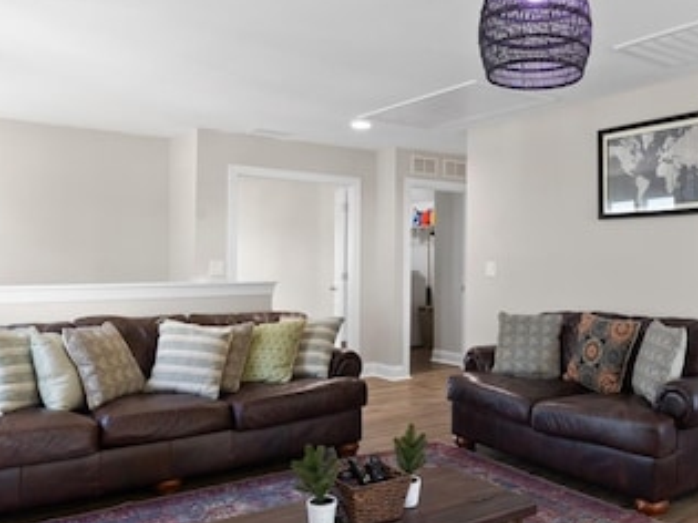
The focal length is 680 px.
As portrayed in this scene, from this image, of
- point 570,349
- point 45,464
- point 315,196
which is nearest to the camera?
point 45,464

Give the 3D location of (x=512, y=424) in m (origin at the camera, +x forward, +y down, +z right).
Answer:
(3.69, 0.92, 0.93)

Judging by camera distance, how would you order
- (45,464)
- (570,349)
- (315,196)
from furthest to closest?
(315,196)
(570,349)
(45,464)

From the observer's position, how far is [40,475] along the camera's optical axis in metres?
3.31

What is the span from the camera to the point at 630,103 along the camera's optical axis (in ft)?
14.0

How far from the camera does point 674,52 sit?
3.43 m

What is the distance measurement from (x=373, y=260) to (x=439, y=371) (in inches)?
55.4

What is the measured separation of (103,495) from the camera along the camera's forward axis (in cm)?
354

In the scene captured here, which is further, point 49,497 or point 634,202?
point 634,202

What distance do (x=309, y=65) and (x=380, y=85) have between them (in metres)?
0.56

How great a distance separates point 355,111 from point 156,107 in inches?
57.4

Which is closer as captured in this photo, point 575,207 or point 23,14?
point 23,14

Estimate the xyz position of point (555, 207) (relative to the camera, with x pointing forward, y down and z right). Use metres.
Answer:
(4.85, -0.41, 1.54)

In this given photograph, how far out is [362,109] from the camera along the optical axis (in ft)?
17.0

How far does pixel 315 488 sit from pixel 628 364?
2412 millimetres

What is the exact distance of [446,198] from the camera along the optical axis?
27.2 feet

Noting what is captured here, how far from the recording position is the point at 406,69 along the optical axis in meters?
4.10

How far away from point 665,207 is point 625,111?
729 mm

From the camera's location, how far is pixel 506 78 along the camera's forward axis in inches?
92.1

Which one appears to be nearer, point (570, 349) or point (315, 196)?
point (570, 349)

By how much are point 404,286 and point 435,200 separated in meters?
1.63

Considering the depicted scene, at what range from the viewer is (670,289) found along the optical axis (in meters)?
3.99

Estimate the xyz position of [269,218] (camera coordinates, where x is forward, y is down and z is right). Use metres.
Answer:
(7.90, -0.48, -0.82)
